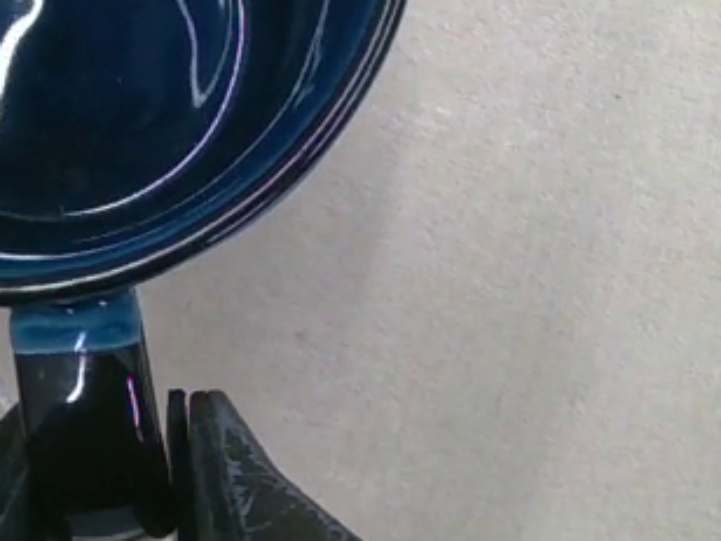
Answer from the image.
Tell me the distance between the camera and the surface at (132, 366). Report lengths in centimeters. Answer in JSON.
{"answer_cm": 11.6}

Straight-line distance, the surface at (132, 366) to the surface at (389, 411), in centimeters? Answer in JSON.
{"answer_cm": 10.5}

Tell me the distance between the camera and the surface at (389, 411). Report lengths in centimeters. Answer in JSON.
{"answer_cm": 21.4}

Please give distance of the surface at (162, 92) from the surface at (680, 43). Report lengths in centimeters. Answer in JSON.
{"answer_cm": 12.0}

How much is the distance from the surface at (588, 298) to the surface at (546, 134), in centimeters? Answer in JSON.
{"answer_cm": 3.6}

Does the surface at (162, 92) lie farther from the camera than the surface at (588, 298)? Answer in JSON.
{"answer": false}

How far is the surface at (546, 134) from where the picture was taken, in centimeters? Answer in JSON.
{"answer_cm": 21.7}

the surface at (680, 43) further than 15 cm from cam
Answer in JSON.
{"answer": true}

